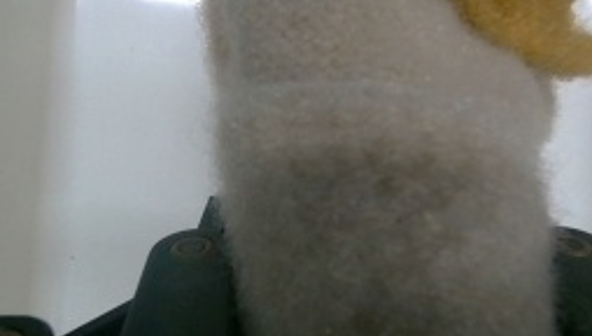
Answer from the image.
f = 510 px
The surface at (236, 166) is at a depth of 7.0 cm.
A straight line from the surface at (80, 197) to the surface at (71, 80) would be 3.6 cm long.
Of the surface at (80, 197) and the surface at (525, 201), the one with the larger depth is the surface at (80, 197).
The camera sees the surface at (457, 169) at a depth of 6.1 cm.
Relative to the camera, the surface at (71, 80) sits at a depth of 16.1 cm.
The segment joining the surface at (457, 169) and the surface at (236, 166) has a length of 2.9 cm.
